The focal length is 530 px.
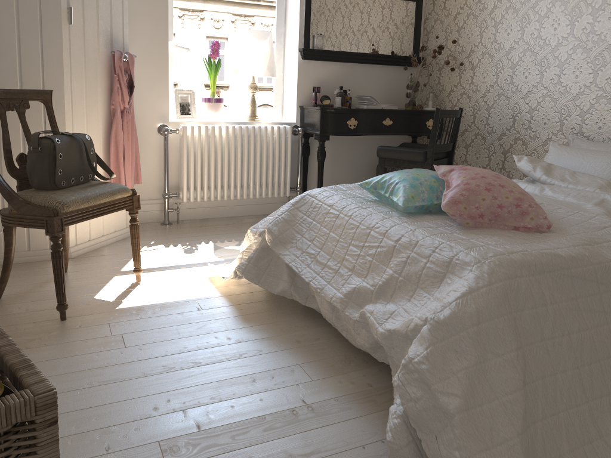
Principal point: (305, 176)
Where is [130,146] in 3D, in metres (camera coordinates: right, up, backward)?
(-1.04, 0.18, -3.11)

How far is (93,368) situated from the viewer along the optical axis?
1.73 meters

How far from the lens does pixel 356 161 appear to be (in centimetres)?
428

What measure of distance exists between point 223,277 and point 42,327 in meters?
0.76

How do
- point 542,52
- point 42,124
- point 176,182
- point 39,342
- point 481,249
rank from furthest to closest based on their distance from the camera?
point 176,182, point 542,52, point 42,124, point 39,342, point 481,249

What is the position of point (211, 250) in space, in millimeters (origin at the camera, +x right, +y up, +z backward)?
(-545, -430, -3051)

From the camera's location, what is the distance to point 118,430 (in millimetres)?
1426

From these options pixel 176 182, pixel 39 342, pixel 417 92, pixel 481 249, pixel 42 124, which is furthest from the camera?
pixel 417 92

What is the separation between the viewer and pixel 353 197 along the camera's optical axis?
2157 mm

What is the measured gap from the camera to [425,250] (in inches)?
61.4

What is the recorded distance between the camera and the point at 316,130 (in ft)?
12.3

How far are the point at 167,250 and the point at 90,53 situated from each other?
116 cm

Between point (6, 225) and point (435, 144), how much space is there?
2.40 m

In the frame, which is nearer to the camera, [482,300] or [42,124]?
[482,300]

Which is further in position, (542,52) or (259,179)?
(259,179)

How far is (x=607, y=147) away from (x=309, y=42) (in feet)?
6.94

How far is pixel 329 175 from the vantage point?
4.19 m

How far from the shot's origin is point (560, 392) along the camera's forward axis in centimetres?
128

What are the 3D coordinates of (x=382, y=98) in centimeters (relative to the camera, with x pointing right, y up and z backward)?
(62, 63, -428)

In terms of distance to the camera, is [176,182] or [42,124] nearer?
[42,124]

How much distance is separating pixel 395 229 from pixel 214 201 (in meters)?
2.28

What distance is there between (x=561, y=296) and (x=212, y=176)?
259cm

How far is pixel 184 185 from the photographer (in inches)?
139
